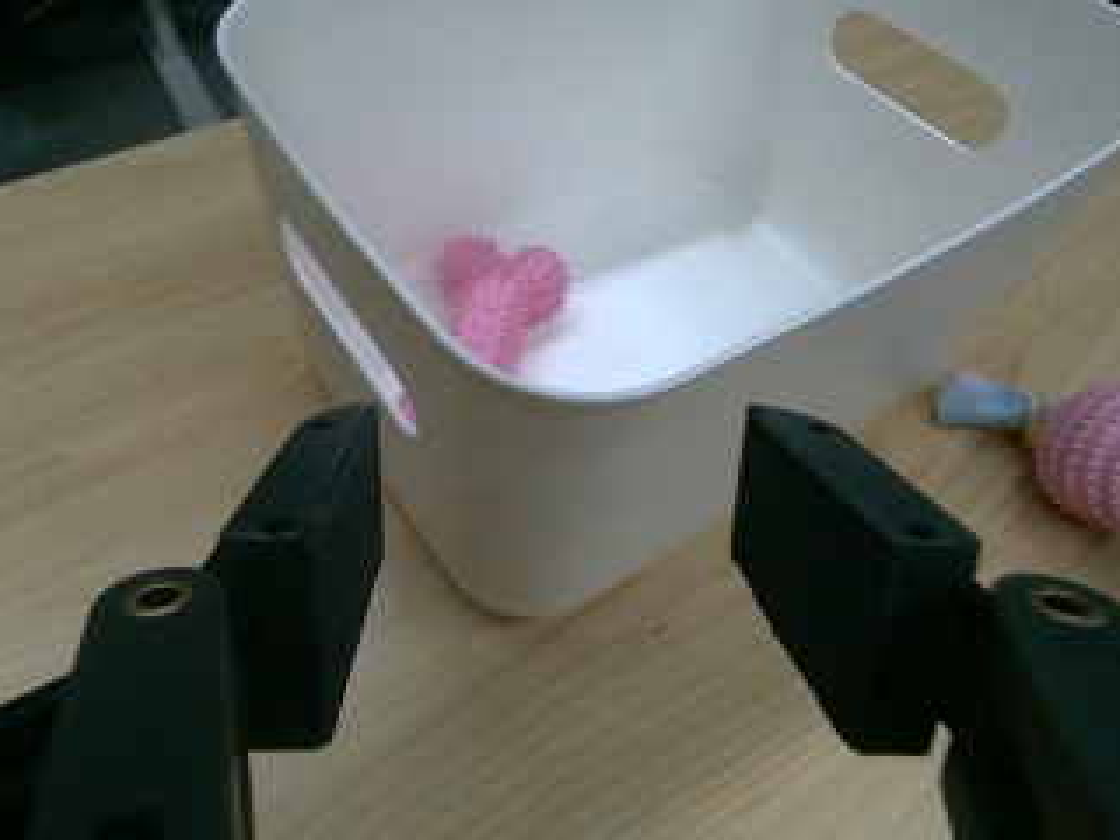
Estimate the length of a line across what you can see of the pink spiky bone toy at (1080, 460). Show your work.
True size ≈ 4.8 cm
Edge pixels: (1078, 514), (1085, 388)
Size in the image = √((1085 - 1078)² + (514 - 388)²) = 126 px
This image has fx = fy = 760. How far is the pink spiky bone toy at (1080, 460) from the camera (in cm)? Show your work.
Distance from the camera = focal length · true size / size in the image = 760 · 4.8 / 126 = 29.0 cm
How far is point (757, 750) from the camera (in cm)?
25.1
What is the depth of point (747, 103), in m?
0.363
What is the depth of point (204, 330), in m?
0.334
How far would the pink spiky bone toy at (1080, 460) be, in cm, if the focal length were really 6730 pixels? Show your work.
Distance from the camera = focal length · true size / size in the image = 6730 · 4.8 / 126 = 256.4 cm
